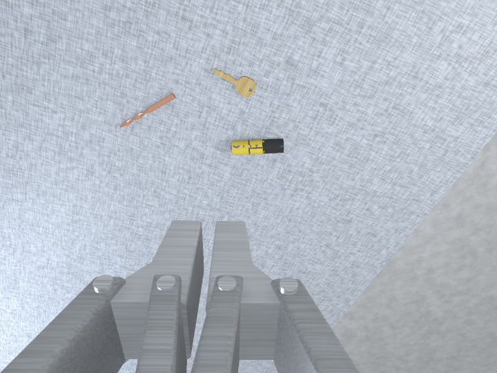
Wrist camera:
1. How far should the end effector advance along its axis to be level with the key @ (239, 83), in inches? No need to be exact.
about 12 inches
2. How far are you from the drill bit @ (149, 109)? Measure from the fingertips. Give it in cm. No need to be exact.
about 32 centimeters
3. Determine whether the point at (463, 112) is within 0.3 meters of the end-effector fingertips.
no
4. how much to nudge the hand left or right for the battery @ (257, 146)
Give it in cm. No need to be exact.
3 centimeters right
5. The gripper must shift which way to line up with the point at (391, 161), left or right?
right
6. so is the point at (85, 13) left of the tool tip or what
yes
